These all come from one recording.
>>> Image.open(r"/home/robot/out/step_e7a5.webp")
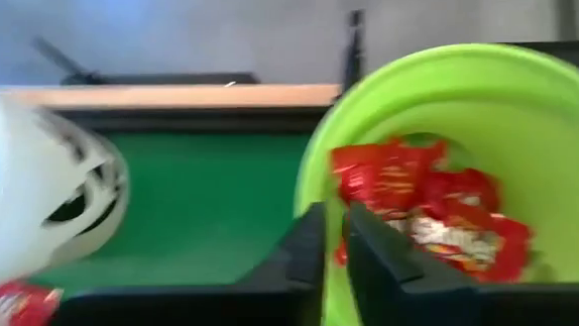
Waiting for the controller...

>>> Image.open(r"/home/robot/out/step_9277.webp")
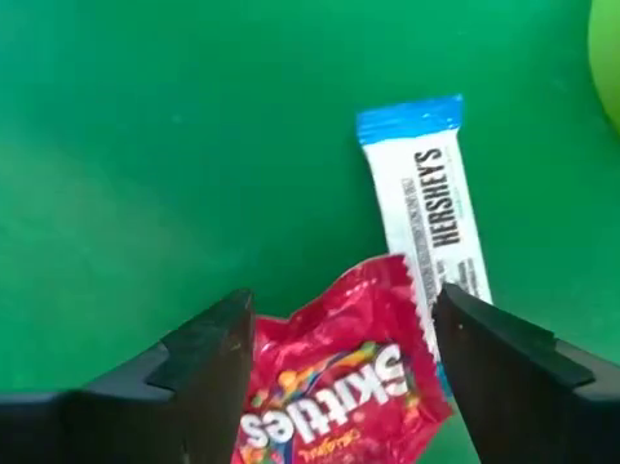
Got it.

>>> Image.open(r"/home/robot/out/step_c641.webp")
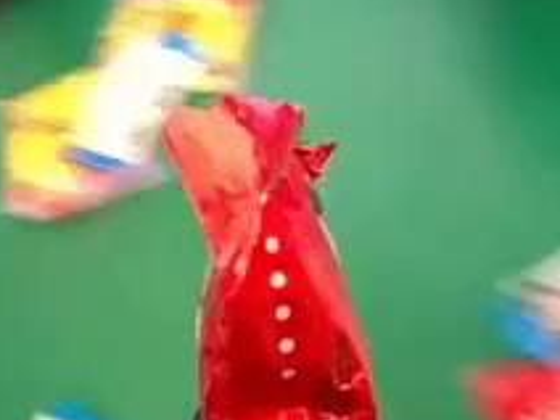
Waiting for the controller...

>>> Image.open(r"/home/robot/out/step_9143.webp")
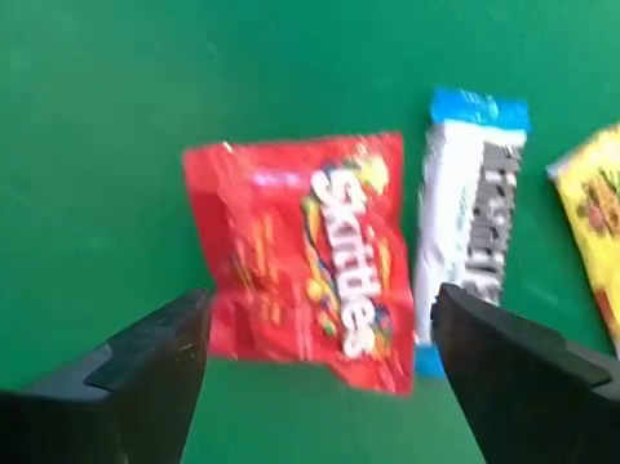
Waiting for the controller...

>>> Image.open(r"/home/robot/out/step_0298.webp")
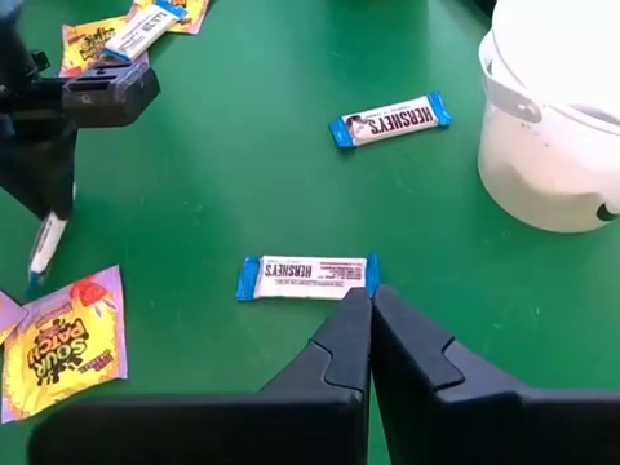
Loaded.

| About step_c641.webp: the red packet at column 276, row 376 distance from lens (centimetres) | 7.8 |
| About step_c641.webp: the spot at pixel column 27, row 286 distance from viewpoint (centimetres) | 45.3 |
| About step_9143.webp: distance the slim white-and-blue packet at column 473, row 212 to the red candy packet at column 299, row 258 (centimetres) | 5.7 |
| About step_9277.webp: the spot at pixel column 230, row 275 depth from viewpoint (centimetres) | 14.1 |
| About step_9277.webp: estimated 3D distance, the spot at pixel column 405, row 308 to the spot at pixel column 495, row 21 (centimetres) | 10.3 |
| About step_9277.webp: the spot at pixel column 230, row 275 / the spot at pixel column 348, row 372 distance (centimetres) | 4.9 |
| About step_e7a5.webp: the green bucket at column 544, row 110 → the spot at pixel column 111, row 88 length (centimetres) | 33.3 |
